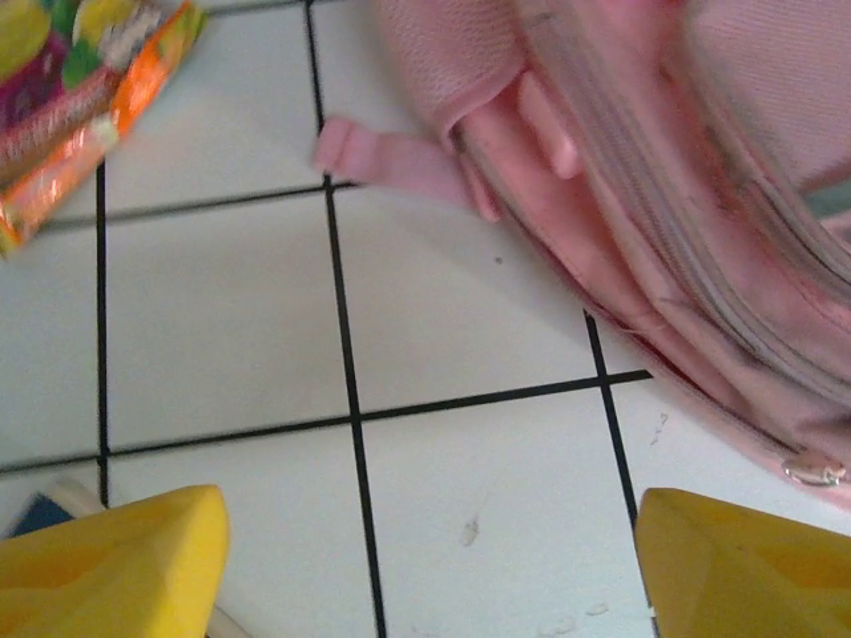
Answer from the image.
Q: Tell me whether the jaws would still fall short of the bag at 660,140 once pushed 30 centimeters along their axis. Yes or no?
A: no
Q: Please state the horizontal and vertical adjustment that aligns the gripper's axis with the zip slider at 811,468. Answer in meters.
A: It's 0.117 meters right and 0.038 meters down.
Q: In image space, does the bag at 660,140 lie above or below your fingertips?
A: In the image, the bag at 660,140 is above the fingertips.
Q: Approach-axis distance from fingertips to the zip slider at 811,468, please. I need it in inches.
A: The zip slider at 811,468 is 2.1 inches ahead.
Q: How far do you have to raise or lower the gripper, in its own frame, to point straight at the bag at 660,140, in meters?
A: Shift 0.050 meters up.
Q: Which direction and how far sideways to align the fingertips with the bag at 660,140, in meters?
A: Something like 0.075 meters right.
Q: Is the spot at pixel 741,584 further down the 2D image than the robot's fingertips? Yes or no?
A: Yes.
